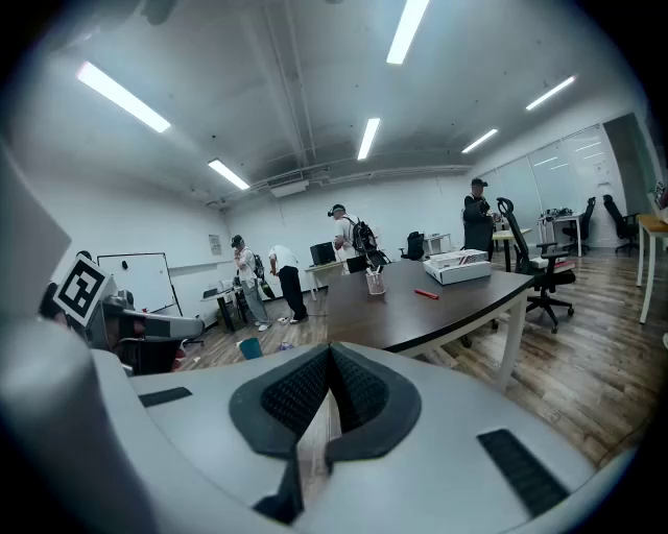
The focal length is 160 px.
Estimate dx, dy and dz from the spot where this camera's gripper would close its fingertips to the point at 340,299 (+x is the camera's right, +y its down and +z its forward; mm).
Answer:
(50, 129, 694)

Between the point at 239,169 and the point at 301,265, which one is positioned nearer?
the point at 239,169

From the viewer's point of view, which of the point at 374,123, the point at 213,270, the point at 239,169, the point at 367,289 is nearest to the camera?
the point at 367,289

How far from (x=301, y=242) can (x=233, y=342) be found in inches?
114.73

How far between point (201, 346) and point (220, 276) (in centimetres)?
204.4

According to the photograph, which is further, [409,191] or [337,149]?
[409,191]

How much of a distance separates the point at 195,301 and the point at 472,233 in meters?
4.545

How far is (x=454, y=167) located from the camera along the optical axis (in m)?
3.689

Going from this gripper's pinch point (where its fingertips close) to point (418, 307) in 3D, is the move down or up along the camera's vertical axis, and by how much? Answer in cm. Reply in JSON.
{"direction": "down", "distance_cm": 9.4}

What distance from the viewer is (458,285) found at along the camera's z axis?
1.796 feet

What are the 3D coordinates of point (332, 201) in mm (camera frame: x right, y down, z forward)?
(-2, -1751, 4211)

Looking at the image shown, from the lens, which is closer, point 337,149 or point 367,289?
point 367,289

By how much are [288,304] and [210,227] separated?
312.7cm

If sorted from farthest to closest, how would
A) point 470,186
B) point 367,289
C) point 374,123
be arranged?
point 470,186 → point 374,123 → point 367,289

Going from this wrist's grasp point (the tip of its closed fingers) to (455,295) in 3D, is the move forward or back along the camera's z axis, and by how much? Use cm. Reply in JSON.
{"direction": "forward", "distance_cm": 37.2}

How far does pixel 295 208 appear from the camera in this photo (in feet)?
13.867

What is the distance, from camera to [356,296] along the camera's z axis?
2.596ft

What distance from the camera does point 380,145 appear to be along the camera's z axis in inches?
137.98

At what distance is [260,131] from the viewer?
7.164ft

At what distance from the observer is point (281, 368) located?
2.58 inches

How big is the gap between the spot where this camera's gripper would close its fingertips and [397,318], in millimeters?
433

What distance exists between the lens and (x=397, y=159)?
3771 mm

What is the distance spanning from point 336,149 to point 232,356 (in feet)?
15.009

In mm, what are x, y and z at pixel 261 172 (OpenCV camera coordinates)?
(-1779, -2311, 3434)

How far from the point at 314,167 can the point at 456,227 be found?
446.0cm

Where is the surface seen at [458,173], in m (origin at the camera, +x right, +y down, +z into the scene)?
(4.245, -3.067, 4.026)

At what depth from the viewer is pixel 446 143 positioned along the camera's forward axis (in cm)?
346.0
